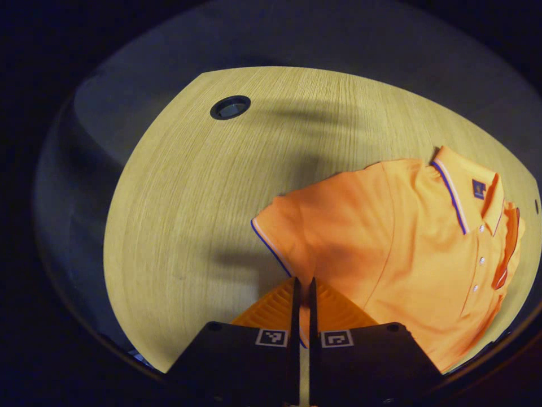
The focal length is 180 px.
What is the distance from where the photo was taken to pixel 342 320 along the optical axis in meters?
0.076

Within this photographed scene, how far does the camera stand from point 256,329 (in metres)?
0.067

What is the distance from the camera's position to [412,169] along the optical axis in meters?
0.140

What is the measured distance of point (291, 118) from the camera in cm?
18.9

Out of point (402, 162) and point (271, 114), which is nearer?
point (402, 162)

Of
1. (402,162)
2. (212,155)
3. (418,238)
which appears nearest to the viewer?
(418,238)

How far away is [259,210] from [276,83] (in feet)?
0.716

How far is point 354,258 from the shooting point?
0.134 metres

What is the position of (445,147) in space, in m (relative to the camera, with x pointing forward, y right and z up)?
(0.137, 0.215, 0.085)

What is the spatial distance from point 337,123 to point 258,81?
0.159 m

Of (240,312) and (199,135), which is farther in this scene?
(199,135)

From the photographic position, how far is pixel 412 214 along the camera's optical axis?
129 millimetres

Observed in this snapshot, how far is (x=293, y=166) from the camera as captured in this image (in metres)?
0.170

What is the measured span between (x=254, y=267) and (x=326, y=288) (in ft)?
0.211

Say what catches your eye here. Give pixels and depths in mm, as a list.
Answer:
- orange polo shirt [416,255]: 118 mm
- wooden table [196,198]: 177 mm

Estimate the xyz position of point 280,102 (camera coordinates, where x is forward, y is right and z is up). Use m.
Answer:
(0.201, 0.006, 0.149)

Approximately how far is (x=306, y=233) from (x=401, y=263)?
9.3 centimetres

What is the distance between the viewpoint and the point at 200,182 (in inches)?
7.16
